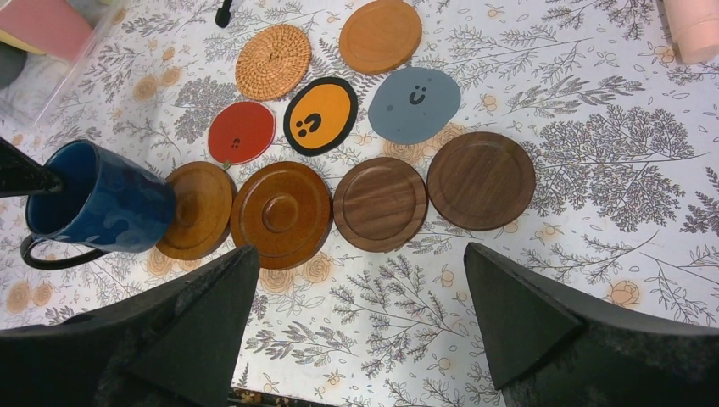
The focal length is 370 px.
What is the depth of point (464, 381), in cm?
28.5
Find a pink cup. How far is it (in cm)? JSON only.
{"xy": [43, 21], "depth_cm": 47.2}
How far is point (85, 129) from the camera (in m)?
0.50
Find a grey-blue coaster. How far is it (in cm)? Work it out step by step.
Position in the image: (415, 102)
Edge pixels: (384, 136), (442, 72)
Apparent size = sqrt((442 - 384)^2 + (136 - 72)^2) = 86 px
Real size ≈ 8.5 cm
Distance = focal length * real size / apparent size = 370 * 8.5 / 86 = 36.6 cm
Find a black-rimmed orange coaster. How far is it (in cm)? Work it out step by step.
Position in the image: (320, 114)
Edge pixels: (291, 146), (351, 86)
Apparent size = sqrt((351 - 291)^2 + (146 - 86)^2) = 85 px
Real size ≈ 8.8 cm
Distance = focal length * real size / apparent size = 370 * 8.8 / 85 = 38.3 cm
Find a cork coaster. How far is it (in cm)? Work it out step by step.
Position in the image: (273, 61)
Edge pixels: (243, 92), (303, 32)
Apparent size = sqrt((303 - 243)^2 + (92 - 32)^2) = 85 px
Real size ≈ 9.8 cm
Distance = focal length * real size / apparent size = 370 * 9.8 / 85 = 42.7 cm
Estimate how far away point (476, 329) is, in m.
0.29
